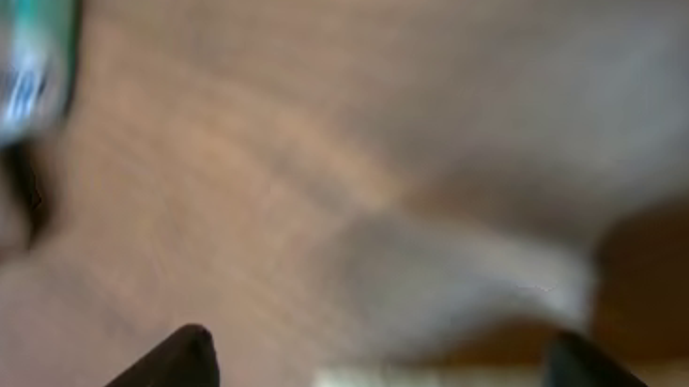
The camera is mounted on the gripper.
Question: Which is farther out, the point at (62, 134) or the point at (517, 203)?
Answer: the point at (62, 134)

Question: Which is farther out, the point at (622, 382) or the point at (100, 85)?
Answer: the point at (100, 85)

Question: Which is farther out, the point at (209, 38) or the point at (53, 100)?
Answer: the point at (53, 100)

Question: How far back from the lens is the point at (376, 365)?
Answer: 134 mm

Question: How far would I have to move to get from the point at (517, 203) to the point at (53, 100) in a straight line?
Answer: 123 mm

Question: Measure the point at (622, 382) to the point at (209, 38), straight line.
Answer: 107 mm

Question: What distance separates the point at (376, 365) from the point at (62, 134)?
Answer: 109 mm

